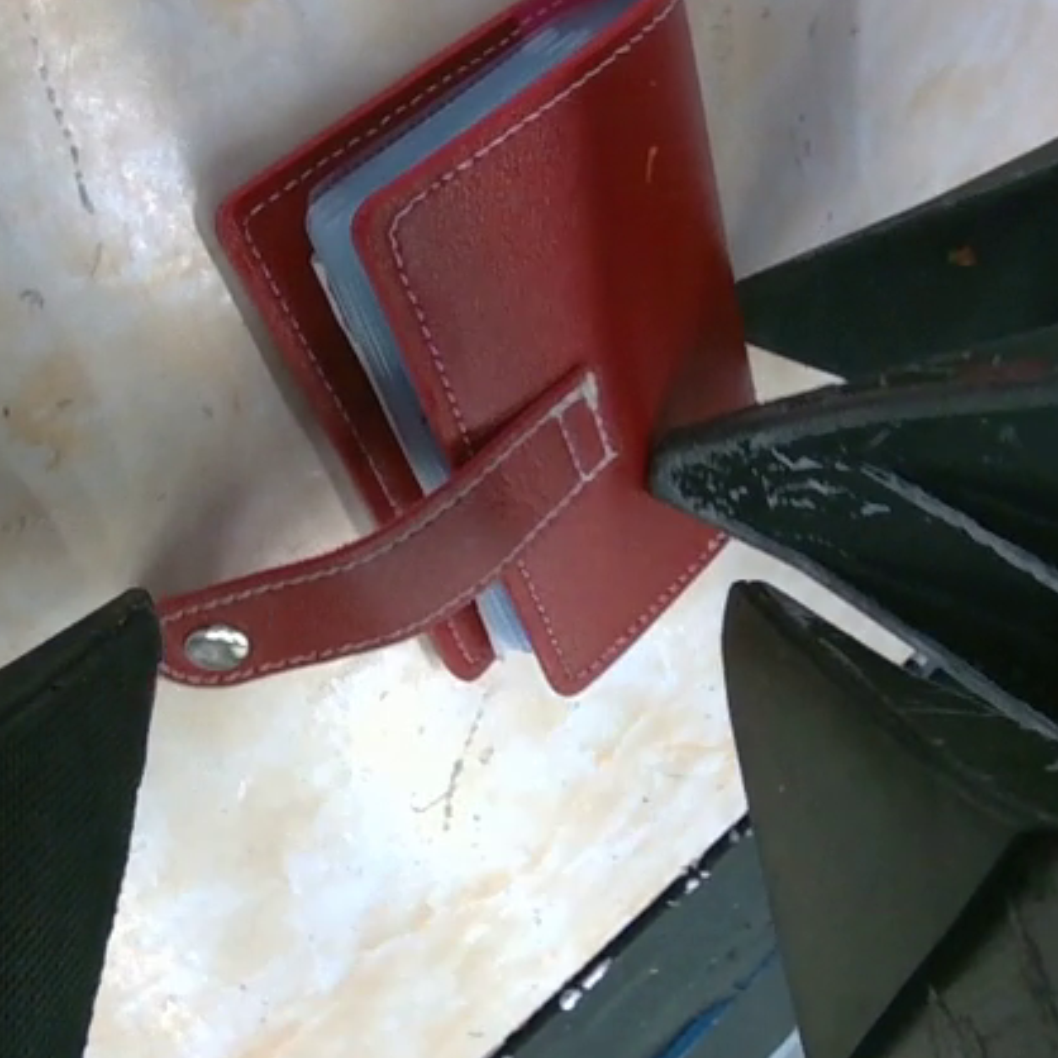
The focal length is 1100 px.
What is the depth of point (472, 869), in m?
0.241
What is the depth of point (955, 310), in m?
0.201
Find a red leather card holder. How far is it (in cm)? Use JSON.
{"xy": [537, 241], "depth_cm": 15.6}
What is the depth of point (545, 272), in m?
0.158
